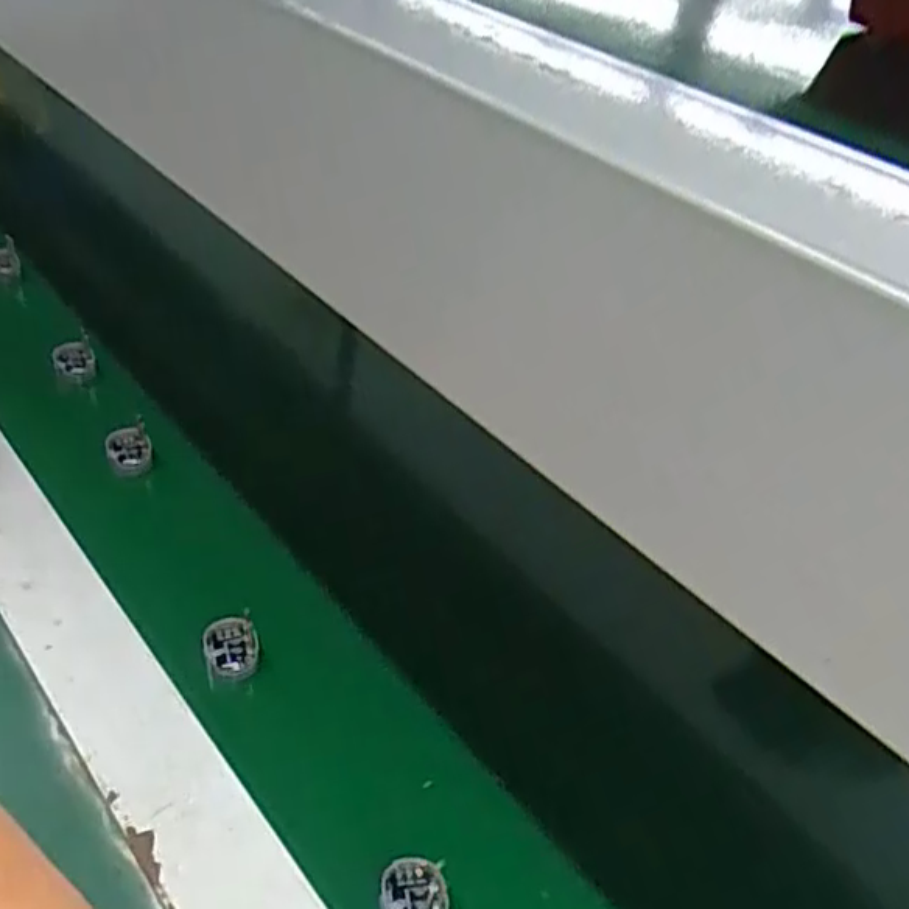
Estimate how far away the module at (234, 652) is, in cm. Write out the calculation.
Edges: (231, 615), (231, 681)
Physical span ~ 3.2 cm
Span in the image = 681 - 615 = 66 px
Focal length ~ 900 px
Depth = focal length * physical span / span in the image = 900 * 3.2 / 66 = 43.6 cm
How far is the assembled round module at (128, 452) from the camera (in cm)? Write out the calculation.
Edges: (137, 422), (137, 475)
Physical span ~ 3.2 cm
Span in the image = 475 - 422 = 53 px
Depth = focal length * physical span / span in the image = 900 * 3.2 / 53 = 54.3 cm
